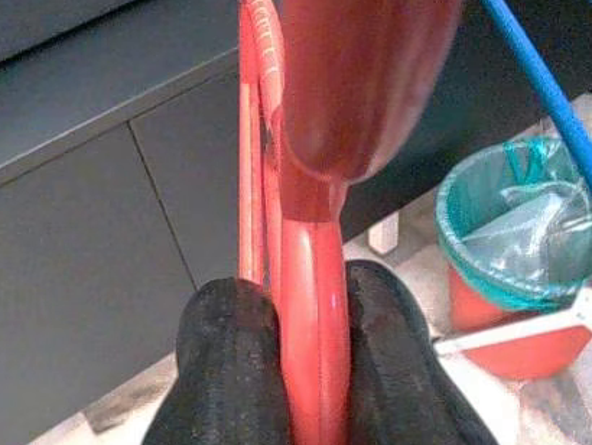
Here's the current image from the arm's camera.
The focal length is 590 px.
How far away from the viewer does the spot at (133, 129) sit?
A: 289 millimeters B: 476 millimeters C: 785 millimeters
B
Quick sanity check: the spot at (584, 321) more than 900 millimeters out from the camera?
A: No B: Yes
A
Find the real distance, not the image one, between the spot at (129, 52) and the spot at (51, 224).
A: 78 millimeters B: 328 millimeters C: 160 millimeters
C
